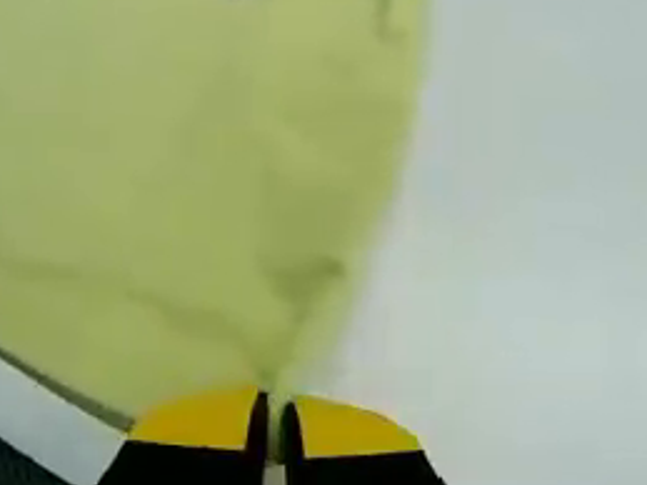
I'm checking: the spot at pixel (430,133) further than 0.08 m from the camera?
yes

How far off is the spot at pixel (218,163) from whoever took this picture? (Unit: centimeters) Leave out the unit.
16.6

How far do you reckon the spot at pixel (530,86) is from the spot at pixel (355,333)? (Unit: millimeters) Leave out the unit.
116

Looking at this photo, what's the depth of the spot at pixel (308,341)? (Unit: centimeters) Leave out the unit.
14.4

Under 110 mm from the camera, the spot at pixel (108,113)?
no

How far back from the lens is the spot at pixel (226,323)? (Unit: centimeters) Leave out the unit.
14.3

